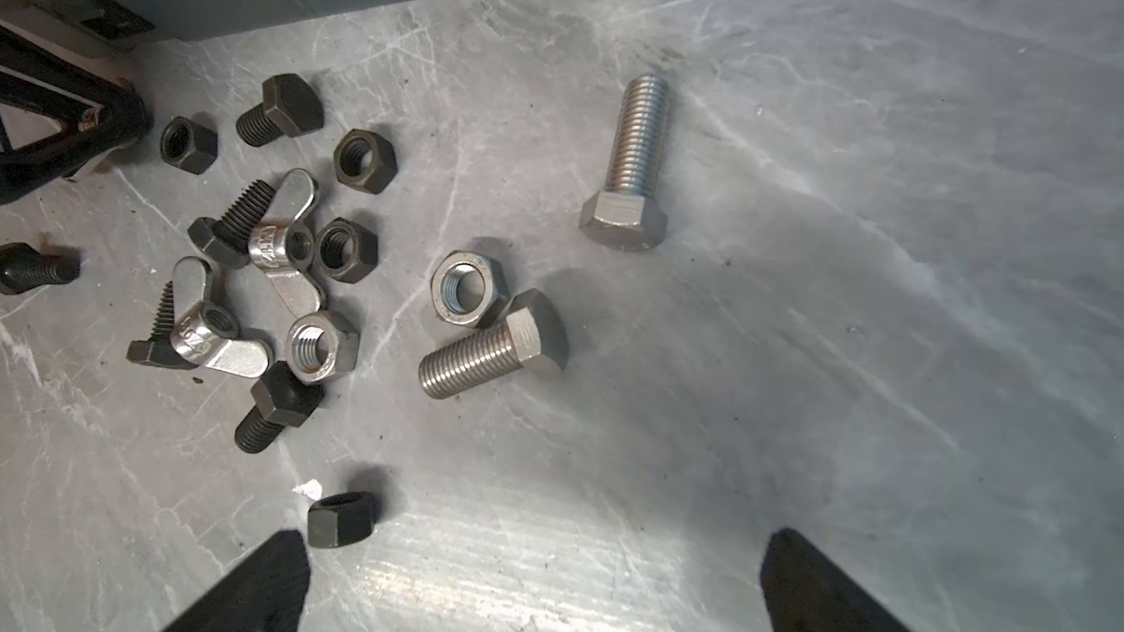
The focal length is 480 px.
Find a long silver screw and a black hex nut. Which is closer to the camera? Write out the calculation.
Long silver screw: pixel (622, 220), depth: about 13.8 cm
Black hex nut: pixel (339, 515), depth: about 15.8 cm
Depths: 13.8 < 15.8
Closer: long silver screw
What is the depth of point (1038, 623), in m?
0.120
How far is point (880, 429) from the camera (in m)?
0.134
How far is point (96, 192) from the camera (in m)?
0.242
